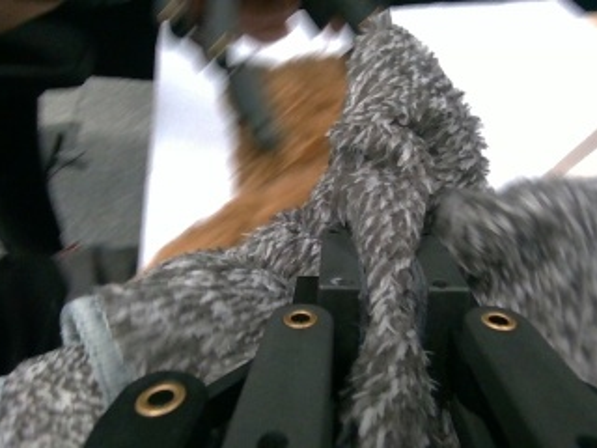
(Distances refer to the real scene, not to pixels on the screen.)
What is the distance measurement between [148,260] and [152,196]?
0.05 m

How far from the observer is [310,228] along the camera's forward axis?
10.8 centimetres

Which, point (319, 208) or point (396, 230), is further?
point (319, 208)

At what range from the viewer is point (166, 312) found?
0.276 ft

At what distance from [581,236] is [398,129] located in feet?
0.15

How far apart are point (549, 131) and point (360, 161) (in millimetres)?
320

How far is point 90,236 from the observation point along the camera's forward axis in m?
1.14

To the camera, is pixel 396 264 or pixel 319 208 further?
pixel 319 208

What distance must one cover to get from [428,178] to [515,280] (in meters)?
0.03

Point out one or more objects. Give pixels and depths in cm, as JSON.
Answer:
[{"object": "grey knitted garment", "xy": [407, 148], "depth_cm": 9.4}]

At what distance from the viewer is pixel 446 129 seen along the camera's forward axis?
3.96 inches

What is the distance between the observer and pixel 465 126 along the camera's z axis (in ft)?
0.34

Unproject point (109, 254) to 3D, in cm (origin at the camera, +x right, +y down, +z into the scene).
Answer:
(-17.8, 2.9, 39.9)

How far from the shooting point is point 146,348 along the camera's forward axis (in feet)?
0.27

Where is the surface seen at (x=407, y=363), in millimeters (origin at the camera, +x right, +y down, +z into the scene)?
(19, 24, 68)

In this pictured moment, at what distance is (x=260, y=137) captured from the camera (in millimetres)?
166

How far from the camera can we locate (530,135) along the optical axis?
1.085ft

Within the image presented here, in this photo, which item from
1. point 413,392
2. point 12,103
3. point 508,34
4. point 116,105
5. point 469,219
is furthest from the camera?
point 116,105
